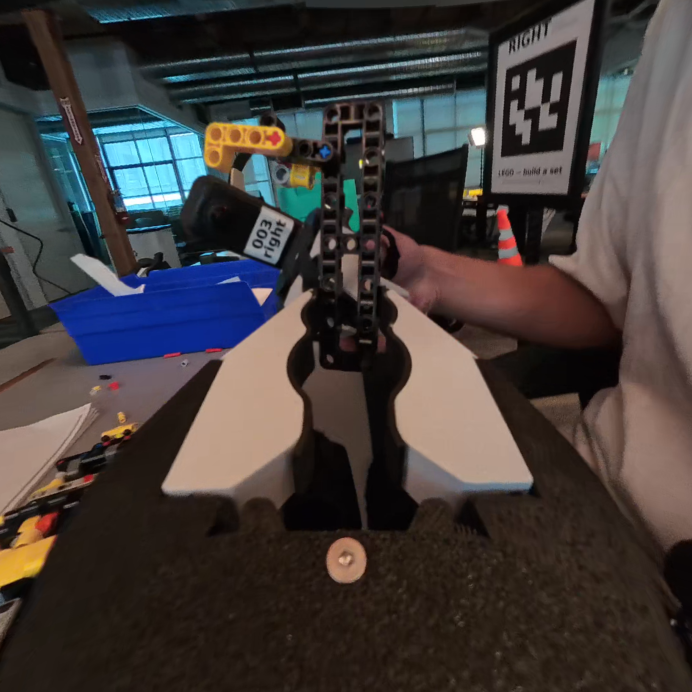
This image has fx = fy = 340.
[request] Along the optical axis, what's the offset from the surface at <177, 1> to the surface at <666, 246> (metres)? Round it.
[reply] -2.5
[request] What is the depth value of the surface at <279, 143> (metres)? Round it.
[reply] 0.1
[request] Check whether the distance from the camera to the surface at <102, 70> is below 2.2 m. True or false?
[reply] False.
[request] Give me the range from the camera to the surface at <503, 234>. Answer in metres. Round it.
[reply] 2.0
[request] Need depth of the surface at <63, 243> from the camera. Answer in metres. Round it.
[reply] 4.9
